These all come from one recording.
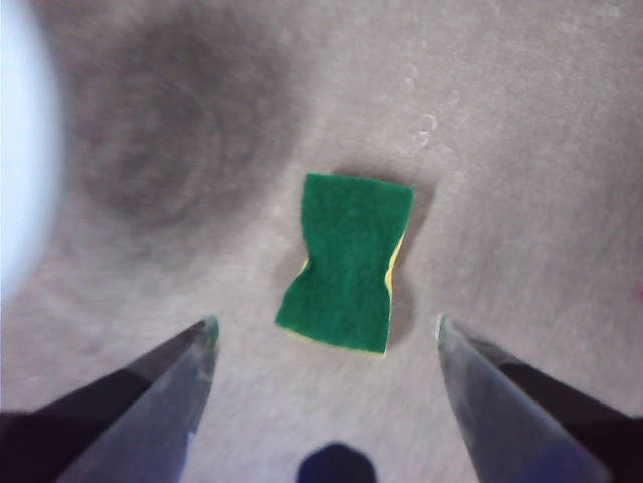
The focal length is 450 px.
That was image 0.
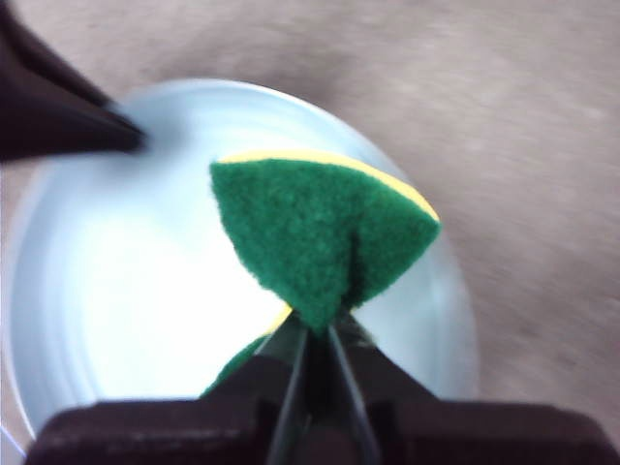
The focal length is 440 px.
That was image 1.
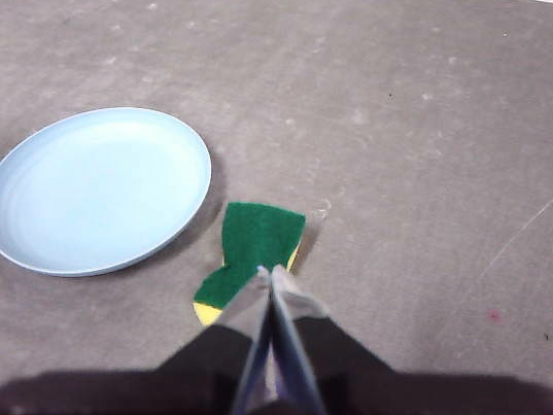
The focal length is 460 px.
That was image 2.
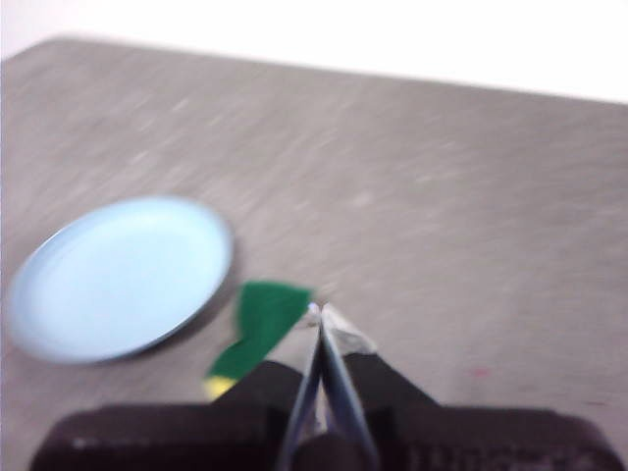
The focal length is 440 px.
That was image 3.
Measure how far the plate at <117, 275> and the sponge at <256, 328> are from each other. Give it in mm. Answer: about 174 millimetres
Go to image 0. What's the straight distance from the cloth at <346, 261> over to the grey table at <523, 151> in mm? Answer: about 133 millimetres
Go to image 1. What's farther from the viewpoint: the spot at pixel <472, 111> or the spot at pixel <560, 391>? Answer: the spot at pixel <472, 111>
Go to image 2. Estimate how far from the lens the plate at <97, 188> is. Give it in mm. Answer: about 432 millimetres
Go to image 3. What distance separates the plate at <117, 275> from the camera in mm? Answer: about 447 millimetres
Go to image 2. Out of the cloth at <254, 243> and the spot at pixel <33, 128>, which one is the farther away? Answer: the spot at pixel <33, 128>
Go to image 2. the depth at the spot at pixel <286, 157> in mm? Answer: about 466 millimetres
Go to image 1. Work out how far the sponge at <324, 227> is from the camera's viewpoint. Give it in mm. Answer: about 125 millimetres
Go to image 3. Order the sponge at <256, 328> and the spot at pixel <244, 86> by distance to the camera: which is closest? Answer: the sponge at <256, 328>
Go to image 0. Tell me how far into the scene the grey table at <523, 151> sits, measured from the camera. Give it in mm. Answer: about 287 millimetres
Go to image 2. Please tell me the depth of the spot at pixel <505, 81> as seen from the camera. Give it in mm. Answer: about 536 millimetres
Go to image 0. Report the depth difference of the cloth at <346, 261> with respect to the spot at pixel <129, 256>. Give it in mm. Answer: about -67 millimetres
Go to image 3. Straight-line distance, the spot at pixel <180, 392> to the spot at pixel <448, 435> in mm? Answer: about 354 millimetres
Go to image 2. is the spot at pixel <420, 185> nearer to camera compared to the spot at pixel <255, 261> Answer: no
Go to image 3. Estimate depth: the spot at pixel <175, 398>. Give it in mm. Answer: about 361 millimetres
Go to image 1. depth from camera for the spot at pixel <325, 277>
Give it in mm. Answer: about 121 millimetres
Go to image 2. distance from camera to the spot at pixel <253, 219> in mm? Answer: about 370 millimetres
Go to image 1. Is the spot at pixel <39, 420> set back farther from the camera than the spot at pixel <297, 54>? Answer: no
